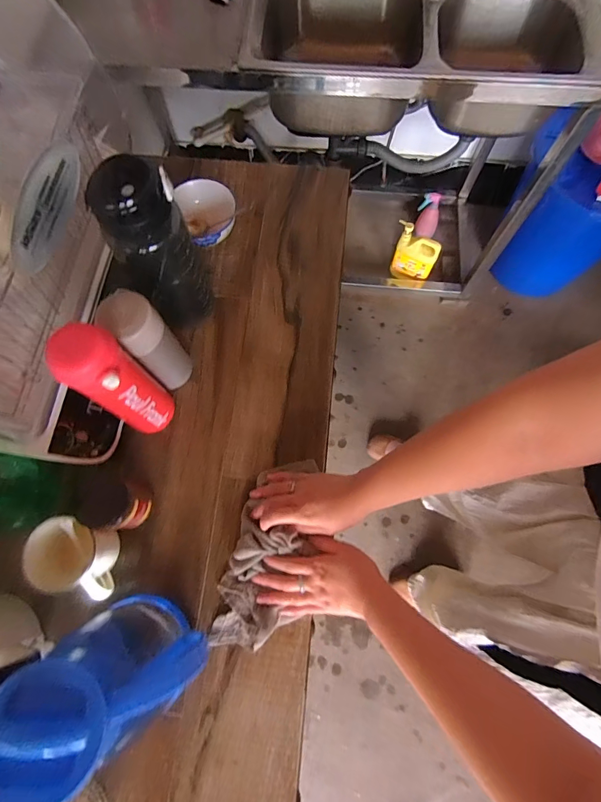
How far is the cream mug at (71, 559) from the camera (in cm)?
49.9
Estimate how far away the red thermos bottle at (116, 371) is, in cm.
47.6
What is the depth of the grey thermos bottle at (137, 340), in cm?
52.5
